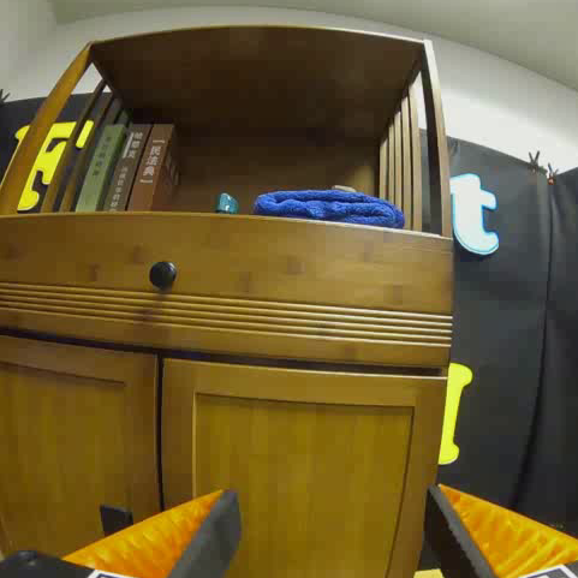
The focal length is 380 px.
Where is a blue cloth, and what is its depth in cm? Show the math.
Position in the image: (339, 206)
Edges: (257, 198), (402, 212)
Size in pixels = √((402 − 257)² + (212 − 198)²) = 146 px
Real size ≈ 17.9 cm
Depth = focal length × real size / size in pixels = 380 × 17.9 / 146 = 46.6 cm
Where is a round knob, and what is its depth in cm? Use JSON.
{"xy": [162, 272], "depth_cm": 32.0}
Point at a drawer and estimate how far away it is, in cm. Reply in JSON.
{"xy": [302, 290], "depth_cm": 35.1}
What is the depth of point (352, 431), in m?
0.345
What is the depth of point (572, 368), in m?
0.938
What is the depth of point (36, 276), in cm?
31.2
